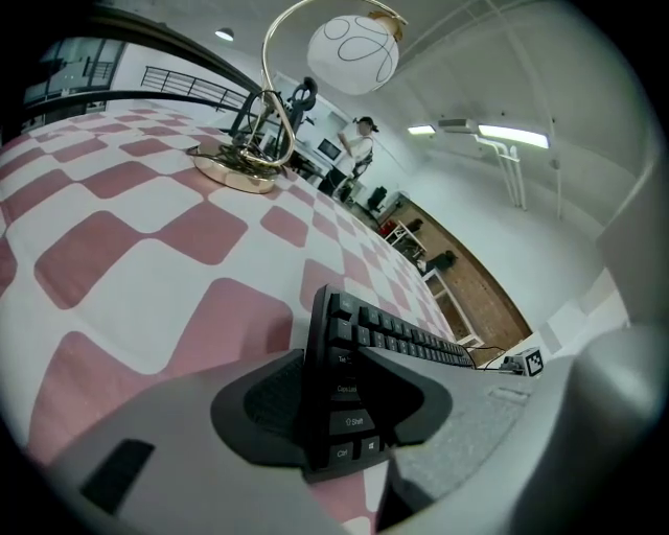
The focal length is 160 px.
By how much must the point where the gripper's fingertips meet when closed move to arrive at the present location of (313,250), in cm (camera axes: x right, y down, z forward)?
(-3.9, -8.1, 12.3)

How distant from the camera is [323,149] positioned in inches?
68.15

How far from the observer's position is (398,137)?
4257 millimetres

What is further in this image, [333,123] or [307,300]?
[333,123]

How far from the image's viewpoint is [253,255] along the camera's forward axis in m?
0.152

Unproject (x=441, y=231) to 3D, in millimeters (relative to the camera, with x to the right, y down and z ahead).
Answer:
(2562, -882, 3296)

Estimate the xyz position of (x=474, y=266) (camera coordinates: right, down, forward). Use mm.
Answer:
(2622, -29, 2400)

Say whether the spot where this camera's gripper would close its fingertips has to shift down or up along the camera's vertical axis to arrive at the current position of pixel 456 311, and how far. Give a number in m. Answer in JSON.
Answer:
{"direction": "down", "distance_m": 0.725}

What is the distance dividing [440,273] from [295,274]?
2651mm

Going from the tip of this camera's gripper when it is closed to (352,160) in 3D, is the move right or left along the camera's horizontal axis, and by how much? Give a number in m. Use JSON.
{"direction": "right", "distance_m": 0.249}

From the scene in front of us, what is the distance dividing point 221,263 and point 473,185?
15.791ft

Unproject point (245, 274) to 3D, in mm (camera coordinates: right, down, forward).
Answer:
(-80, 5, 132)

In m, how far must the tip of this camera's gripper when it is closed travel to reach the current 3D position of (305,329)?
0.042

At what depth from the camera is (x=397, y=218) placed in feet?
15.744

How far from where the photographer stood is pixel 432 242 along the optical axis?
3.443 metres

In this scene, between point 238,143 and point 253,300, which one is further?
point 238,143

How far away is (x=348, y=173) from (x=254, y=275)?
2.308m

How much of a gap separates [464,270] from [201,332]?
141.02 inches

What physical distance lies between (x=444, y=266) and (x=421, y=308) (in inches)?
127.95

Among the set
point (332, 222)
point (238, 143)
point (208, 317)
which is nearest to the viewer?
point (208, 317)

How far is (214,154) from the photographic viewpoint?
0.587 ft

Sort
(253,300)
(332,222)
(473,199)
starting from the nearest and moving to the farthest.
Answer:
1. (253,300)
2. (332,222)
3. (473,199)

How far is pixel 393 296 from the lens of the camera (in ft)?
1.036

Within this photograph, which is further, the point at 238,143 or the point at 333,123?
the point at 333,123

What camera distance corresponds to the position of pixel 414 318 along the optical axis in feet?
1.039

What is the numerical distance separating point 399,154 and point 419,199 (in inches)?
76.82

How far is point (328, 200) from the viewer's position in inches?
19.40
